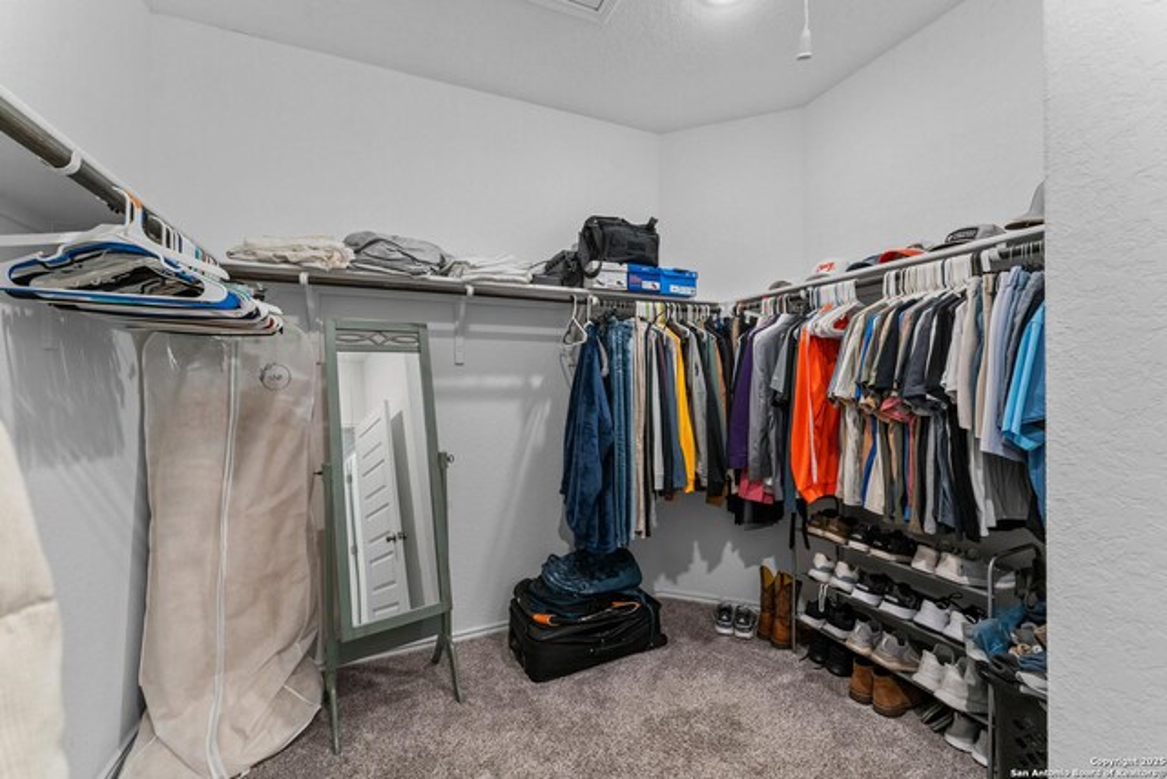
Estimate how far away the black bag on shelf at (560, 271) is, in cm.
246.9
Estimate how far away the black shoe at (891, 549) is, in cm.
193.1
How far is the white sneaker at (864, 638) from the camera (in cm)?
202.3
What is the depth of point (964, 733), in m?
1.693
